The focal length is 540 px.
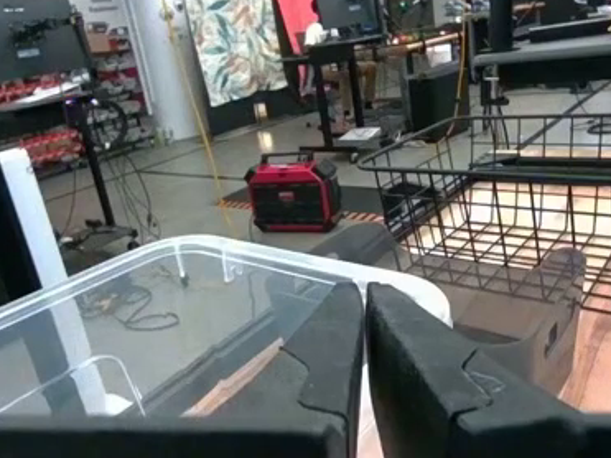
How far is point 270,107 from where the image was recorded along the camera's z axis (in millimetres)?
4568

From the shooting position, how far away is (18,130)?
2660 mm

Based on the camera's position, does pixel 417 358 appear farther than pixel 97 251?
No

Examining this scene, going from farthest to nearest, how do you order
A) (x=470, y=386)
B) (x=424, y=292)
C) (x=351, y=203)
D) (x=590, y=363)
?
(x=351, y=203) → (x=590, y=363) → (x=424, y=292) → (x=470, y=386)

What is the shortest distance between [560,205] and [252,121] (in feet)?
13.898

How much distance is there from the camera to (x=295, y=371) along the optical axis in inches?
2.73

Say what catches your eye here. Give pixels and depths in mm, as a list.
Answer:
- basket [557, 223]: 548 mm

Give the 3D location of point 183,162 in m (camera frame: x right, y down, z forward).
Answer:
(-0.994, -0.547, 4.364)

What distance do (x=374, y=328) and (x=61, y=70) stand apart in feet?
9.183

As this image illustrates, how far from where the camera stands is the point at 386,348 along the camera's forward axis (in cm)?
8.4

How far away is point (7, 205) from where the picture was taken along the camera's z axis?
1659 millimetres

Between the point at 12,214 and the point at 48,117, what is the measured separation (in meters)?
1.300

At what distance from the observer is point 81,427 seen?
0.036 metres

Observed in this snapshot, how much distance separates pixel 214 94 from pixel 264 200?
1307 millimetres

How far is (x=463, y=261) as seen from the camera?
42.7 cm

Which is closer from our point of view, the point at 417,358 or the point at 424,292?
the point at 417,358

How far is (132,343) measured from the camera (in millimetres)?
298

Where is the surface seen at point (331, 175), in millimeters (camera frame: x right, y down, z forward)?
(145, -292, 2904)
